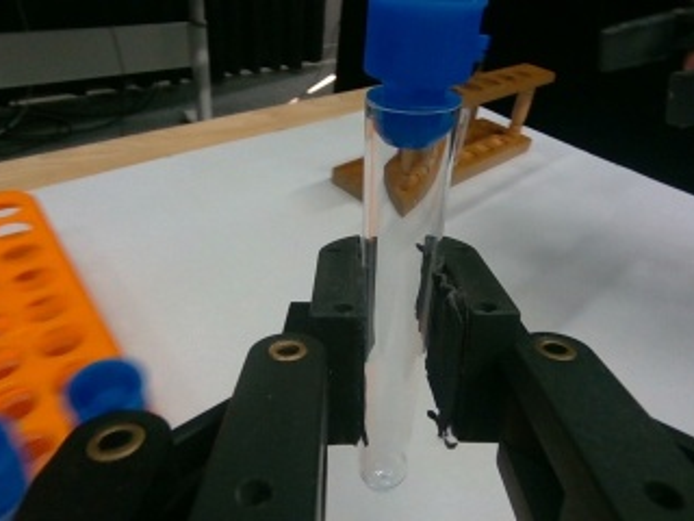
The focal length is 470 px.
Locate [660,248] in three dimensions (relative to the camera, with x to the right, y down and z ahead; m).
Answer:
(0.268, -0.010, 0.398)

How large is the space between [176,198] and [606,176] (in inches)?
16.97

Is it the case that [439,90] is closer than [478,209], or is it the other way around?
[439,90]

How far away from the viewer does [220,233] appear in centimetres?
34.3

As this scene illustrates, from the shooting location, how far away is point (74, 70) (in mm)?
1534

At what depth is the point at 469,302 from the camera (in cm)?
7.7

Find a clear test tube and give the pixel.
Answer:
[400,270]

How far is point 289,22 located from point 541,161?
2331 millimetres

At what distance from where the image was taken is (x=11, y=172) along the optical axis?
40.9 cm

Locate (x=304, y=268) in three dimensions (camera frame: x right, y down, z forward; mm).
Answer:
(-29, 5, 323)

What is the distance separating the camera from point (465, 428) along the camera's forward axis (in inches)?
3.24

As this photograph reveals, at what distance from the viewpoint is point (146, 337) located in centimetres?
26.0

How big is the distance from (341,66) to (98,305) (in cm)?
147.3

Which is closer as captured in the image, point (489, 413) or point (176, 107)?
point (489, 413)

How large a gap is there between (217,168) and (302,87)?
2208 millimetres

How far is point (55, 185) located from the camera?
1.199 ft

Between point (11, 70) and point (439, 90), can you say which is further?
point (11, 70)

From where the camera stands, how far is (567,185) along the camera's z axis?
1.546ft
